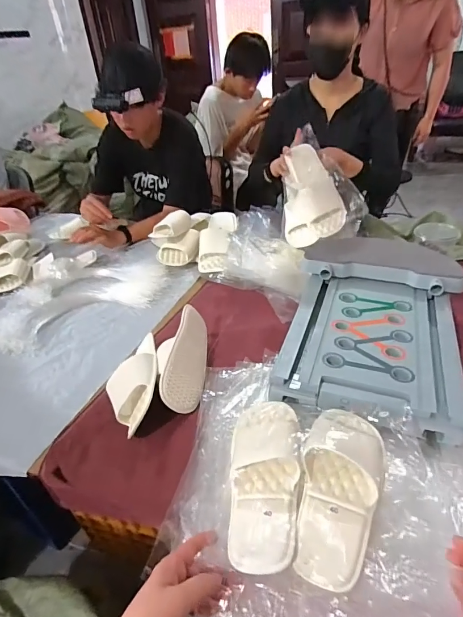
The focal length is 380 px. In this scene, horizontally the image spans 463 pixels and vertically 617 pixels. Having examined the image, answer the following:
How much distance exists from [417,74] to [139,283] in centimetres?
204.8

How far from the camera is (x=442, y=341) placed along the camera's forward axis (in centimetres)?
69.1

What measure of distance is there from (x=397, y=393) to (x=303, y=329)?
20.5 cm

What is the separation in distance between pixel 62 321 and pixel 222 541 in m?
0.719

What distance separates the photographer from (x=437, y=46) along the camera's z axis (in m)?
1.985

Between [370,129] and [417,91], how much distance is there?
1.224 m

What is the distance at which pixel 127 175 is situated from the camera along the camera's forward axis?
162.6 cm

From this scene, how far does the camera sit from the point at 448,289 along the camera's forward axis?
2.604 ft

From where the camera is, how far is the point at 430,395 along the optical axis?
0.576 m

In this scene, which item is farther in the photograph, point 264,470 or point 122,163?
point 122,163

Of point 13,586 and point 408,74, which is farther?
point 408,74

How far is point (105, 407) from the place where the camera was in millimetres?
713

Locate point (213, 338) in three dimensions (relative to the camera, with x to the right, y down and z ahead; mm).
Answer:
(-42, 69, 855)

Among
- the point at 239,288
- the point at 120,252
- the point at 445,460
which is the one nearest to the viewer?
the point at 445,460

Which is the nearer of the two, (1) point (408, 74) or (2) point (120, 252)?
(2) point (120, 252)

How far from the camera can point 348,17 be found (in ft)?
3.593

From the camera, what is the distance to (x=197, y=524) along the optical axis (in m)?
0.480

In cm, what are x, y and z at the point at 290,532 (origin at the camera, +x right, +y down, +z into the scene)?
(7.0, 26.4, 43.3)

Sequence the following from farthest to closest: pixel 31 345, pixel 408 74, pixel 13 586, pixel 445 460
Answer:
pixel 408 74 → pixel 31 345 → pixel 13 586 → pixel 445 460

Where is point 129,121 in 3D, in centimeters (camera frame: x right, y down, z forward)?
(-35.4, -64.9, 133.7)

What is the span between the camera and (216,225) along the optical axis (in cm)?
125.9

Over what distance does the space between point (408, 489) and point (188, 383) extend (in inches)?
15.21

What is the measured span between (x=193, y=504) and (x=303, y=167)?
3.104 feet
